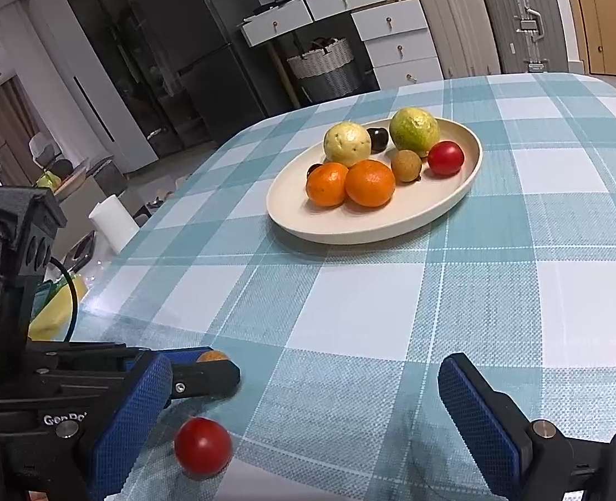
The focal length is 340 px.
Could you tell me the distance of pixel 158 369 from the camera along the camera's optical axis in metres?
0.10

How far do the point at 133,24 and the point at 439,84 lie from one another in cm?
269.9

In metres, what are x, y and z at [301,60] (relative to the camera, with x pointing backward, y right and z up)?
(-1.802, -0.034, 1.128)

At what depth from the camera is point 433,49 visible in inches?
63.64

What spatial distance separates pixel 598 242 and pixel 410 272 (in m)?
0.14

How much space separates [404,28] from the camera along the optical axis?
1.58m

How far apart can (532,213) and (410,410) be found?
0.17m

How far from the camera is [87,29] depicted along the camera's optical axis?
82.16 inches

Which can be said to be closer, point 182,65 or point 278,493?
point 278,493

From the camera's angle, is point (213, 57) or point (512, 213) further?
point (213, 57)

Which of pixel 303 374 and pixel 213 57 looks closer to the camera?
pixel 303 374

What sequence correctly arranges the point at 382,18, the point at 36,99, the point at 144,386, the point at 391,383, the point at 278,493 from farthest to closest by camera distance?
the point at 36,99, the point at 382,18, the point at 391,383, the point at 278,493, the point at 144,386

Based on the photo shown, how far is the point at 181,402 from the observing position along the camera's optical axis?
202mm

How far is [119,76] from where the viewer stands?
243.7cm

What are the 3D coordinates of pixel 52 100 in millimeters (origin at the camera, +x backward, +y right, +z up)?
(-2498, -2589, 1573)

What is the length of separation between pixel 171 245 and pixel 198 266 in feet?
0.29

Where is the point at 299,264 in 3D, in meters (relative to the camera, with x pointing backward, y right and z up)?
(-0.268, -0.006, -0.011)

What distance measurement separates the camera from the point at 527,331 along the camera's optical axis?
0.15 m

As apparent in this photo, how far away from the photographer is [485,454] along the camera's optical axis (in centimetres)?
6.9

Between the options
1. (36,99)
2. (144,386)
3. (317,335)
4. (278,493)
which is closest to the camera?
(144,386)

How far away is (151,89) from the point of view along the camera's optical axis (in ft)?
8.05

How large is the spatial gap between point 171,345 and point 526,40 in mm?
2053

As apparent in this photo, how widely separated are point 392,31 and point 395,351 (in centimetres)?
199.1
